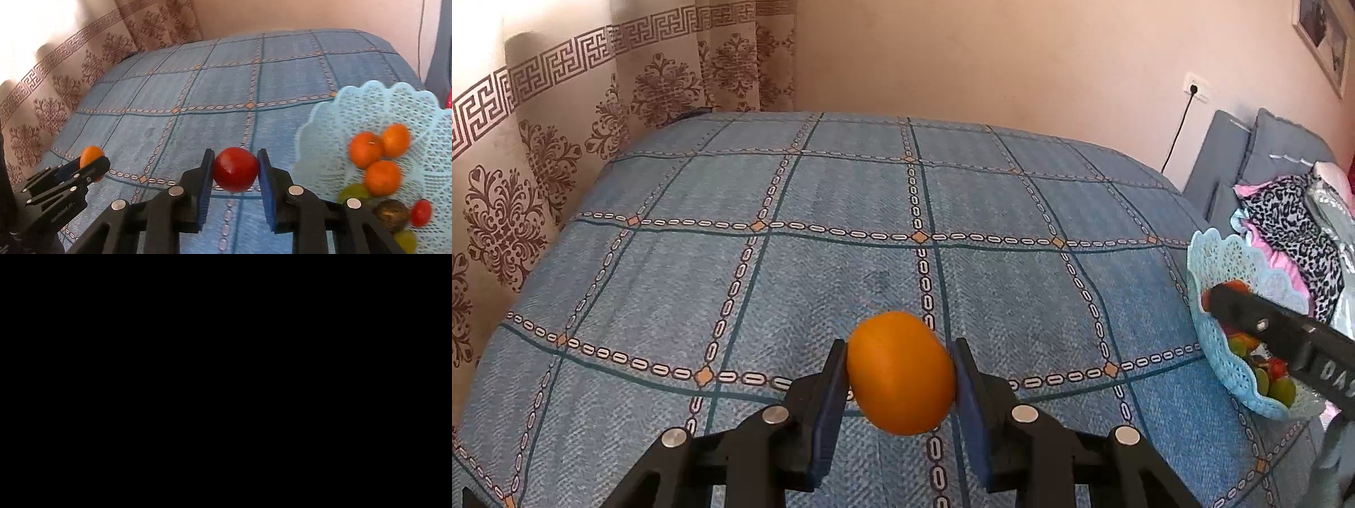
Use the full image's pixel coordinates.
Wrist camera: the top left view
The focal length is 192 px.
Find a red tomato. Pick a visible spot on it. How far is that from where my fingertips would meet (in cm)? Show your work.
Where the fingertips would meet: pixel (235, 160), depth ≈ 12.9 cm
Red tomato: pixel (235, 169), depth ≈ 10.6 cm
Ahead = object depth - fingertip depth = 10.6 - 12.9 = -2.3 cm
Right of the fingertips ≈ 0.0 cm
Down from the fingertips ≈ -0.1 cm
Total distance = sqrt(ahead^2 + right^2 + down^2) = sqrt((-2.3)^2 + 0.0^2 + (-0.1)^2) = 2.3 cm
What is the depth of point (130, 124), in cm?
30.8
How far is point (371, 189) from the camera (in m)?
0.123
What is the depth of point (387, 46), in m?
0.313
